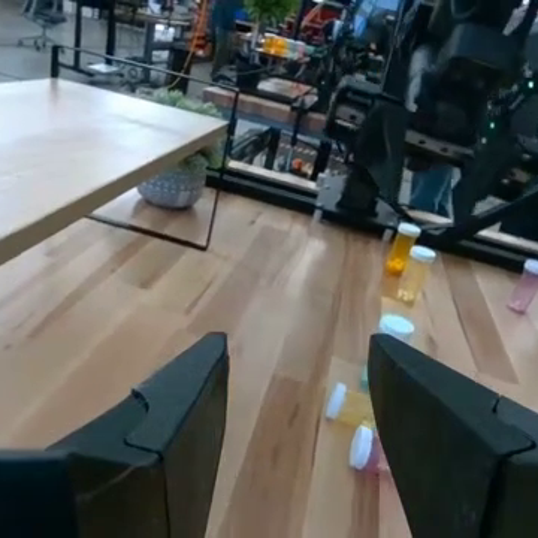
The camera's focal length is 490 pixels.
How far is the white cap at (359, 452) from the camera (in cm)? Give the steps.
Real span ≈ 2.8 cm
Opposite edges: (354, 468), (368, 427)
Span in the image = sqrt((368 - 354)^2 + (468 - 427)^2) = 43 px
Distance = focal length * real span / span in the image = 490 * 2.8 / 43 = 31.9 cm
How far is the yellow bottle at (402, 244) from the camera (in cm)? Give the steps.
Real span ≈ 6.6 cm
Opposite edges: (390, 273), (411, 225)
Span in the image = sqrt((411 - 390)^2 + (273 - 225)^2) = 52 px
Distance = focal length * real span / span in the image = 490 * 6.6 / 52 = 62.2 cm
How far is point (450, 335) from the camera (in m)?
0.501
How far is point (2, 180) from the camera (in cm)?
24.2
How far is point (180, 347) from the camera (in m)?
0.394
